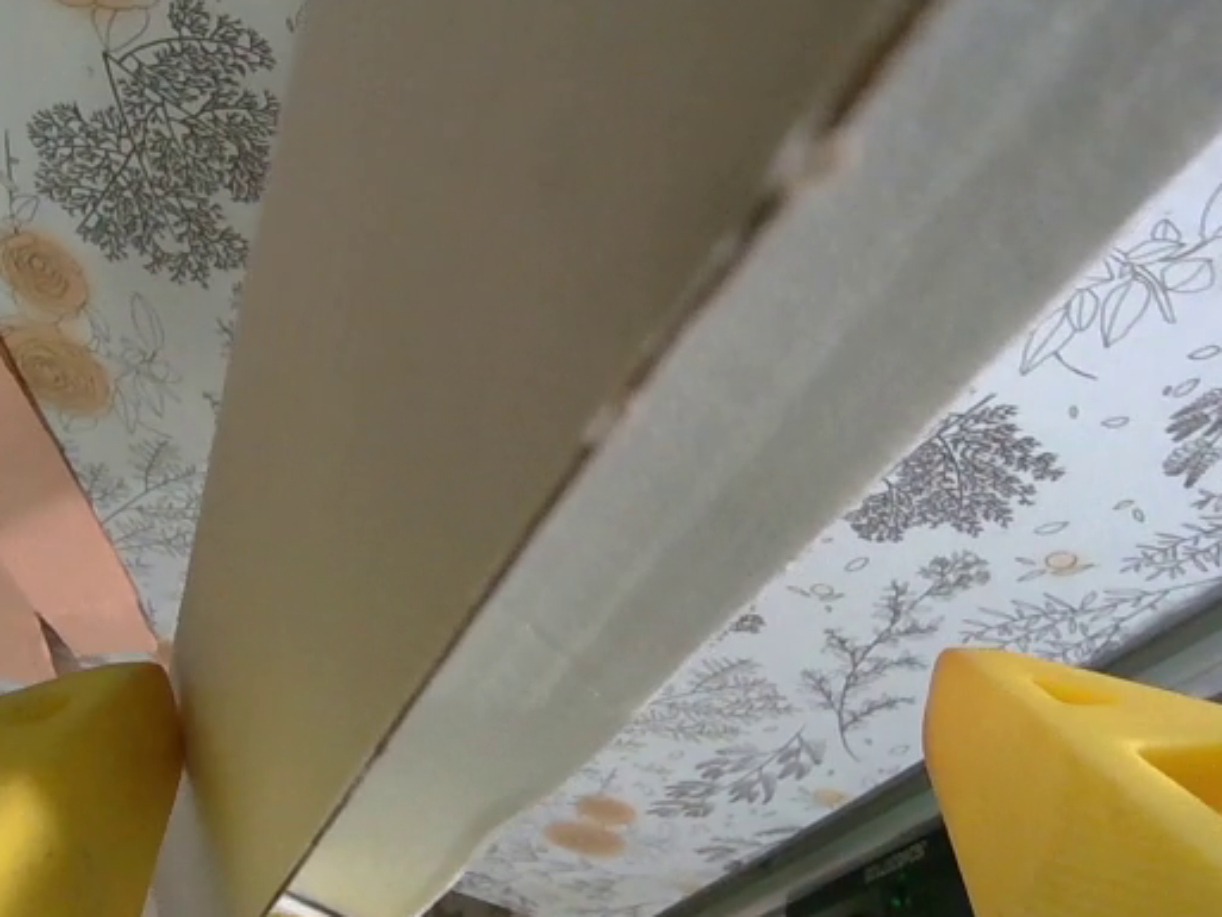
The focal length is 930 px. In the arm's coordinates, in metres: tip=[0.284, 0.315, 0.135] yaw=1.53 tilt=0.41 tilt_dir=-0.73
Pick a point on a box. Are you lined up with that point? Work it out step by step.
Box: at (563, 253)
Going straight down, the gripper lands at: (712, 109)
Offset right in the image ≈ 0.002 m
Offset up in the image ≈ 0.058 m (as if seen from straight overhead; perspective puts the point's pixel below the landing spot)
Image right, in the arm's axes = (cos(yaw), sin(yaw)) = (cos(1.53), sin(1.53)) = (0.041, 0.999)
Image up, in the arm's axes = (-sin(yaw), cos(yaw)) = (-0.999, 0.041)
Move = offset right × image right + offset up × image up = 0.002 × (0.041, 0.999) + 0.058 × (-0.999, 0.041) = (-0.058, 0.004) m
Goal = tip + move = (0.284, 0.315) + (-0.058, 0.004) = (0.226, 0.319) m
Distance to move = √((-0.058)² + 0.004²) = 0.058 m
Lined up (within 0.02 m)? 0.058 ≥ 0.02, so no
